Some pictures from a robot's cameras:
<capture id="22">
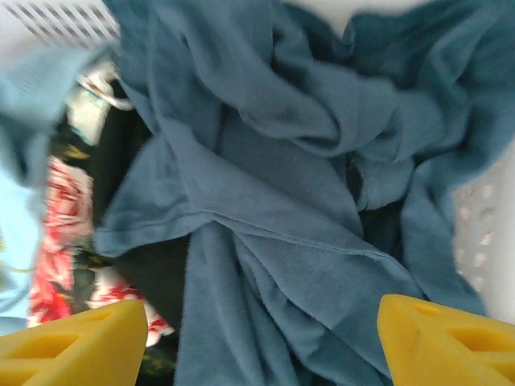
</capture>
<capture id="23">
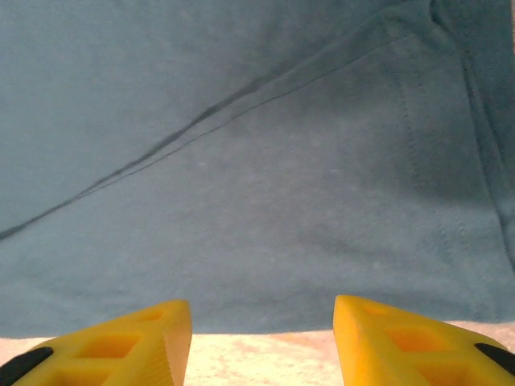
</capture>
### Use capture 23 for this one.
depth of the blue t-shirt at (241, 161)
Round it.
It's roughly 0.15 m from the lens.

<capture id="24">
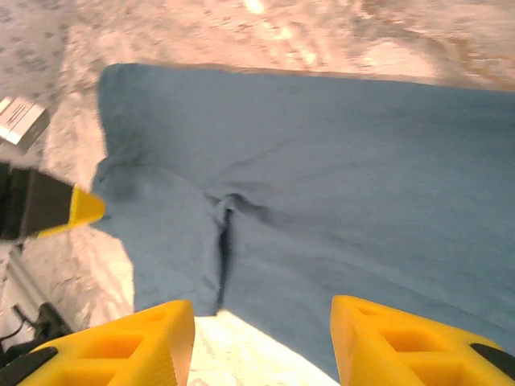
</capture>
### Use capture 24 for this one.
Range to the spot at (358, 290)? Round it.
Estimated at 0.22 m.

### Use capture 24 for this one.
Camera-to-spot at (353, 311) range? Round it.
Somewhere near 0.08 m.

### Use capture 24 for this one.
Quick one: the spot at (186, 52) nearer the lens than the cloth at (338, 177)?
no

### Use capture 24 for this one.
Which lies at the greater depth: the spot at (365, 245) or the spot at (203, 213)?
The spot at (203, 213) is further.

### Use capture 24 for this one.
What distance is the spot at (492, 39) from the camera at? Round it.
The depth is 0.19 m.

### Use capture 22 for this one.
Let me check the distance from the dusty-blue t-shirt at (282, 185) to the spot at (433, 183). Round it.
Roughly 0.07 m.

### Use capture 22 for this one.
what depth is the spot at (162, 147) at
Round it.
0.17 m, roughly.

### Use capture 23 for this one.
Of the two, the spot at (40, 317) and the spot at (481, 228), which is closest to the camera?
The nearer one is the spot at (481, 228).

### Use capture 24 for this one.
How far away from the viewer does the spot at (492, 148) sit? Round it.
Close to 0.18 m.

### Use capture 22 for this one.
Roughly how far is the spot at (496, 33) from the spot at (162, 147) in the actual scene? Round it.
I get 0.16 m.

